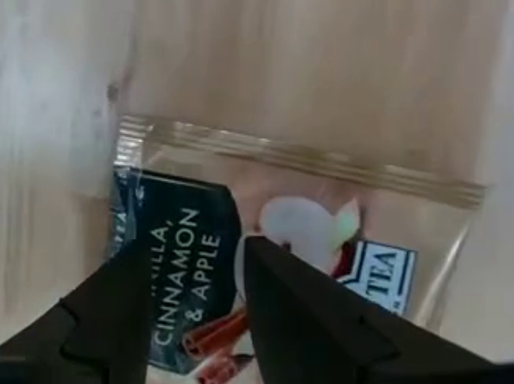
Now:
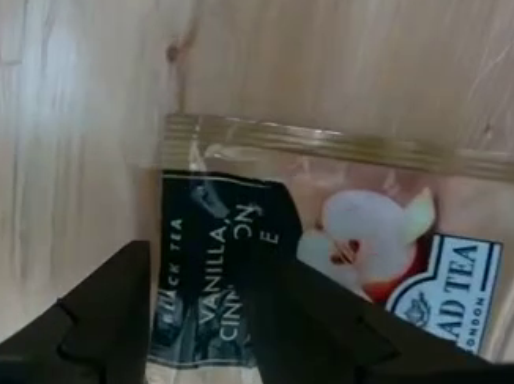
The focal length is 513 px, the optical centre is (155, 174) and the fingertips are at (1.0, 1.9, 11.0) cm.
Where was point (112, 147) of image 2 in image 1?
[60, 177]
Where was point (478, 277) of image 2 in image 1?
[395, 282]
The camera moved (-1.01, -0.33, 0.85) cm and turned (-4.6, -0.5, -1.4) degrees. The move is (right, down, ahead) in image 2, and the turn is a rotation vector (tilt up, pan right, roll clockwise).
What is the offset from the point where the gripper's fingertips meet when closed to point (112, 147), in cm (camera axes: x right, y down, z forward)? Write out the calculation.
Same point in image 1: (60, 177)
Lens distortion: small
With the camera's turn undone = (60, 177) rotated by (4.6, 0.5, 1.4) degrees = (65, 133)
Disparity in x = 65 - 112 = -47 px
Pixels from centre = 65 - 155 = -90 px
Depth = (focal length * move right - pixels from centre * move ahead) / disparity = (513 * (-1.01) - (-90) * 0.85) / (-47) = (-518.13 - (-76.5)) / (-47) = -441.63 / (-47) = 9.4 cm
Right of the camera = (x - centre x) * depth / focal length = (112 - 155) * 9.4 / 513 = -0.8 cm
Down from the camera = (y - centre y) * depth / focal length = (147 - 174) * 9.4 / 513 = -0.5 cm
From the fingertips = (right, down, depth) - fingertips = (-0.8, -0.5, 9.4) - (1.0, 1.9, 11.0) = (-1.8, -2.4, -1.6) cm
Between the fingers? no
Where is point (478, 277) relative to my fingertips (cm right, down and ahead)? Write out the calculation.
Same point in image 1: (395, 282)
Lens distortion: small
With the camera's turn undone = (395, 282) rotated by (4.6, 0.5, 1.4) degrees = (395, 246)
Disparity in x = 395 - 478 = -83 px
Pixels from centre = 395 - 155 = 240 px
Depth = (focal length * move right - pixels from centre * move ahead) / disparity = (513 * (-1.01) - 240 * 0.85) / (-83) = (-518.13 - 204) / (-83) = -722.13 / (-83) = 8.7 cm
Right of the camera = (x - centre x) * depth / focal length = (478 - 155) * 8.7 / 513 = 5.5 cm
Down from the camera = (y - centre y) * depth / focal length = (277 - 174) * 8.7 / 513 = 1.7 cm
From the fingertips = (right, down, depth) - fingertips = (5.5, 1.7, 8.7) - (1.0, 1.9, 11.0) = (4.5, -0.2, -2.3) cm
Between the fingers? maybe
